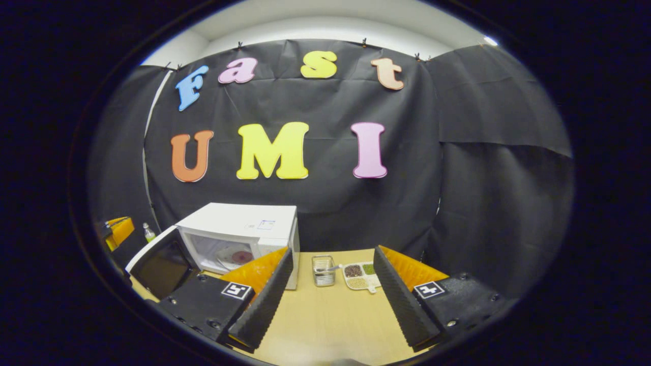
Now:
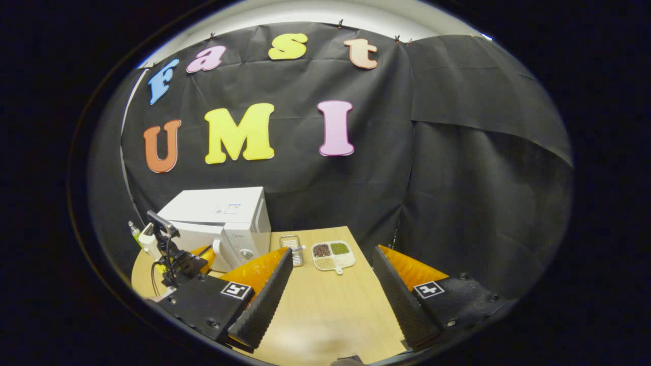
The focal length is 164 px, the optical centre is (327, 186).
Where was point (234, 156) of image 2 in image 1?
[267, 174]
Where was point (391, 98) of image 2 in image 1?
[419, 120]
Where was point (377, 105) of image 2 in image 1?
[407, 127]
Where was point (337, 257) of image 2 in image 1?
[369, 277]
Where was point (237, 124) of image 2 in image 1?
[271, 141]
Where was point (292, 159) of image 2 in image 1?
[326, 180]
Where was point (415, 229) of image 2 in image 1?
[443, 250]
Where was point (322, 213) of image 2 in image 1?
[353, 235]
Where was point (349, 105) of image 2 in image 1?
[381, 128]
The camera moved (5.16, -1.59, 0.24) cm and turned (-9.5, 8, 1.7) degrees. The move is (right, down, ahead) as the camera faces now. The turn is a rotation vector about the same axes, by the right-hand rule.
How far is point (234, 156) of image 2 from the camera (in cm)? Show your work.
Match in image 1: (267, 174)
Lens distortion: too large to triangulate
Depth ≈ 66.6 cm
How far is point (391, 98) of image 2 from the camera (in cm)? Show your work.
Match in image 1: (419, 120)
Lens distortion: too large to triangulate
Depth ≈ 72.7 cm
